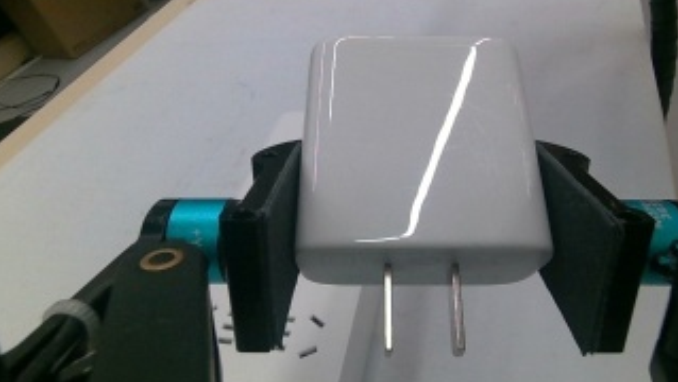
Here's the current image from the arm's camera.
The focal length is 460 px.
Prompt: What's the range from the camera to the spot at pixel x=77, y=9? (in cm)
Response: 225 centimeters

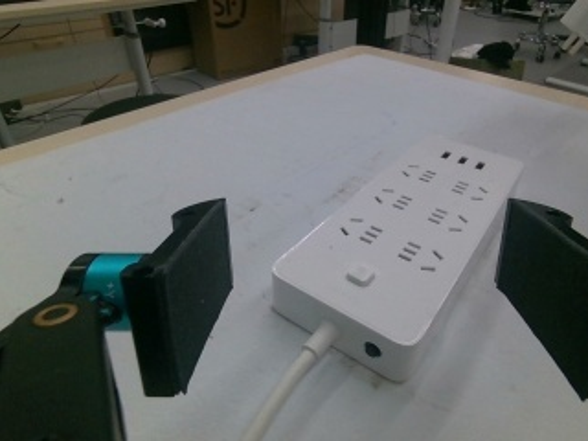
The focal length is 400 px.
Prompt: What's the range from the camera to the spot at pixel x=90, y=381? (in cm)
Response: 5 centimeters

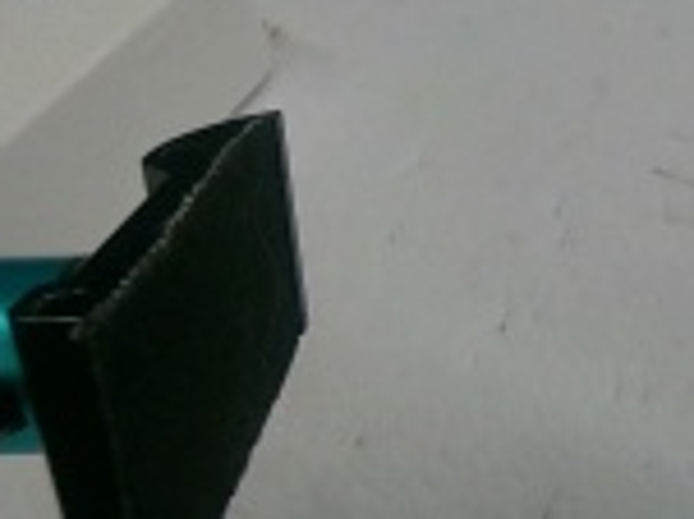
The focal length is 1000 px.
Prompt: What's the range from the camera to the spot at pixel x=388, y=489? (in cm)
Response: 14 centimeters

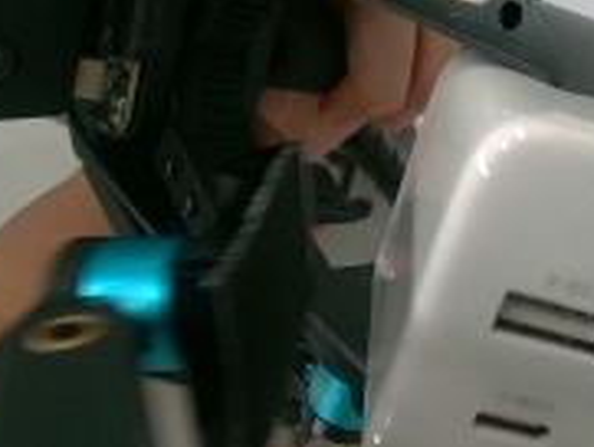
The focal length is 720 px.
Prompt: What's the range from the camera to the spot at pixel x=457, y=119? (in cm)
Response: 8 centimeters

